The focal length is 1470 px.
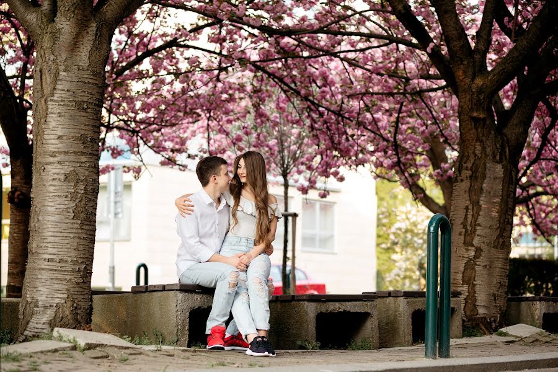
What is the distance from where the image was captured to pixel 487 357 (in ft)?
39.0

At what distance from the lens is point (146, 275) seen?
23.7 m

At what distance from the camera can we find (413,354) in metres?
12.9

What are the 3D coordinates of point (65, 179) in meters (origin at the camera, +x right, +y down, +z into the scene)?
(-1.69, -0.05, 11.67)

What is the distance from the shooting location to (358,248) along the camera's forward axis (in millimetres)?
63851

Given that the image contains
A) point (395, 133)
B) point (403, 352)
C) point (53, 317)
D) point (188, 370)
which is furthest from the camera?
point (395, 133)

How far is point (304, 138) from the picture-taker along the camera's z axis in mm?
34391

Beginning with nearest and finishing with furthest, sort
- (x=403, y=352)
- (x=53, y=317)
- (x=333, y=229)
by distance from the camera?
(x=53, y=317), (x=403, y=352), (x=333, y=229)

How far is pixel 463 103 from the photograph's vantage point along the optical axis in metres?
17.5

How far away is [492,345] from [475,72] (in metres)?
3.79

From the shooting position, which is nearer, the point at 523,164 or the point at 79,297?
the point at 79,297

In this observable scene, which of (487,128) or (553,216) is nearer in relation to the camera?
(487,128)

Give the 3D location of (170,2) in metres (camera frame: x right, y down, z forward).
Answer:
(-1.56, -2.63, 21.16)

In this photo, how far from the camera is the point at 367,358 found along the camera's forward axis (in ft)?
38.7

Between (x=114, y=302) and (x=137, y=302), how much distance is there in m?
0.60

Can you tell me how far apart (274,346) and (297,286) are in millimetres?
30479

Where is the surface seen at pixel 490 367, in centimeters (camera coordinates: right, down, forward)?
(162, 138, 1123)

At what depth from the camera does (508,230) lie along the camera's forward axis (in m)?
17.6

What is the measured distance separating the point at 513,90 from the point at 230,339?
13020mm

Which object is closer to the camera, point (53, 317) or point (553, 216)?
point (53, 317)

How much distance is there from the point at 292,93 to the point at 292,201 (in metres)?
34.7

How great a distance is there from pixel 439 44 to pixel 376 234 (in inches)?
1844

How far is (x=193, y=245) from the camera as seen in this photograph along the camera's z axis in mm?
12463
